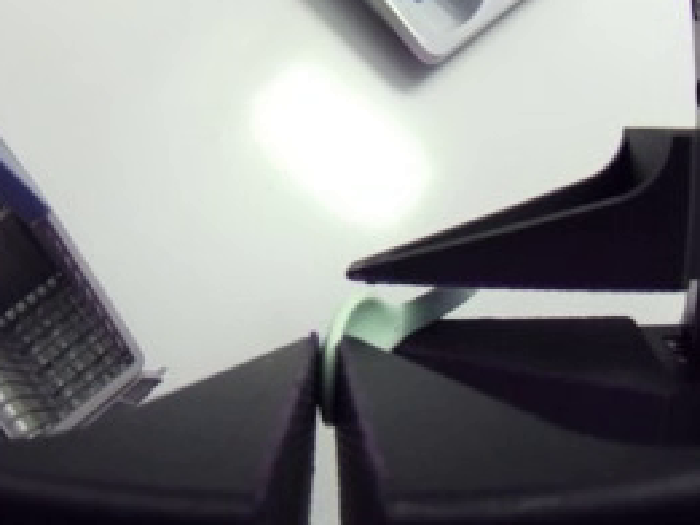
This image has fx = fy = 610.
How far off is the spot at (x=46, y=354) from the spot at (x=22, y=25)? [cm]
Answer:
20.8 cm
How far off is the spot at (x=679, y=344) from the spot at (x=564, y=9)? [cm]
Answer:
42.0 cm
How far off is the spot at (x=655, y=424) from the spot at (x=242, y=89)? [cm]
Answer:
31.2 cm
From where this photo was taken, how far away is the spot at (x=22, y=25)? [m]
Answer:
0.325 m or so.
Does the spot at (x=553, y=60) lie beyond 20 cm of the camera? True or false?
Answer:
true
